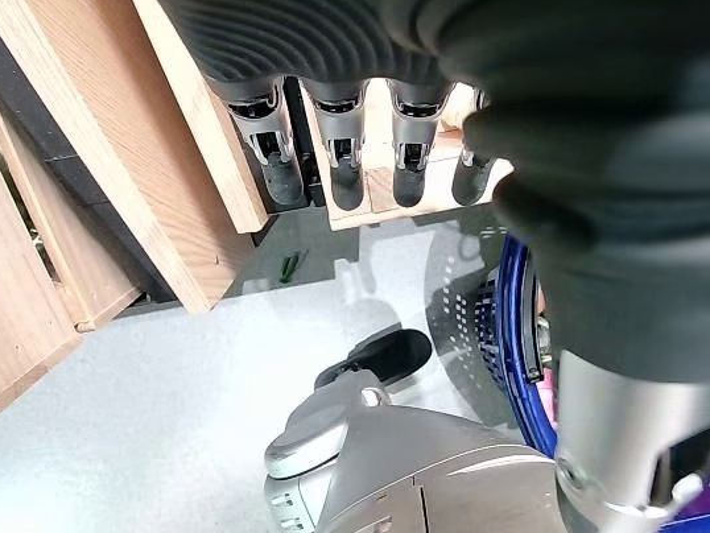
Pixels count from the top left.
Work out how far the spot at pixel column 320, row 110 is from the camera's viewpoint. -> The camera is 14.1 cm from the spot at pixel column 320, row 110.
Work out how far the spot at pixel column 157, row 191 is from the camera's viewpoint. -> The camera is 25.0 cm from the spot at pixel column 157, row 191.
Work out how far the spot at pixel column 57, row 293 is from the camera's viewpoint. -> The camera is 22.0 cm from the spot at pixel column 57, row 293.
